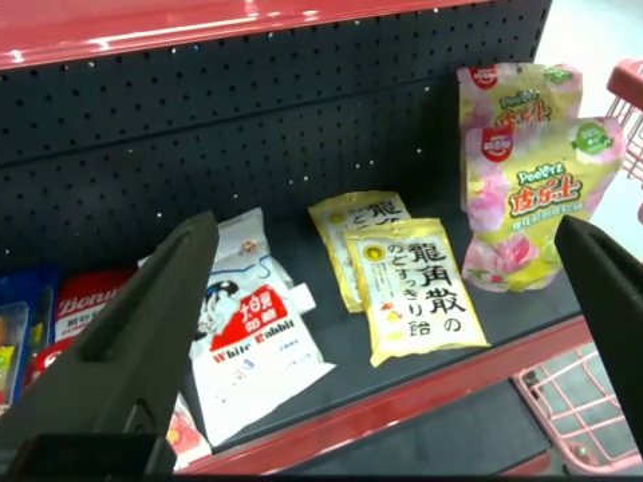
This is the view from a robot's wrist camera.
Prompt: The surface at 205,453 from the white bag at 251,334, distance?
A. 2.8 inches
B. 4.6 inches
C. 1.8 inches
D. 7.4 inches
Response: B.

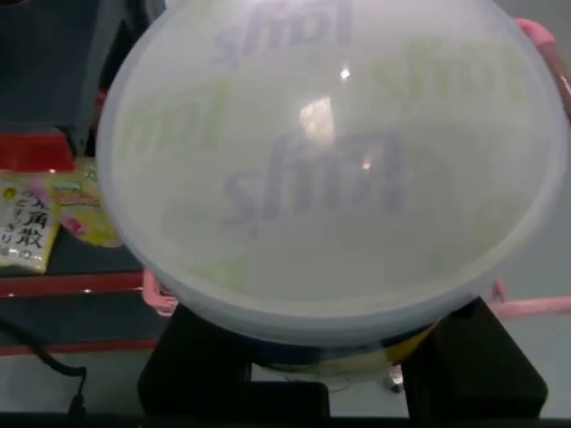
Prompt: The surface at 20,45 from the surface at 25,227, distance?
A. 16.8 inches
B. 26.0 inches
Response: A.

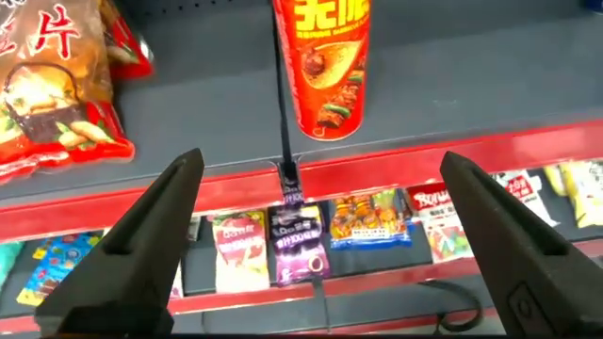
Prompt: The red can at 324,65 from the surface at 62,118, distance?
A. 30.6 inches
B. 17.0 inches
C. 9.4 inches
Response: C.

